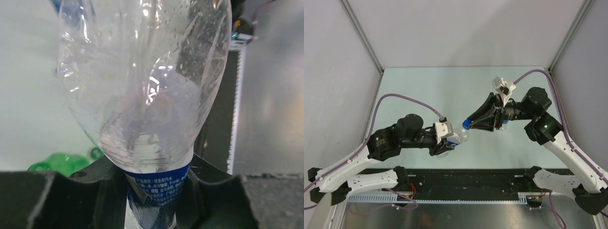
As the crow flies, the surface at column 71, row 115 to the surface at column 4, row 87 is 0.190 metres.
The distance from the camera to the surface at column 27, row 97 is 0.453 metres.
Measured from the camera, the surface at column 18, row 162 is 0.416 metres away.
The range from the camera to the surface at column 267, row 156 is 0.416 metres.
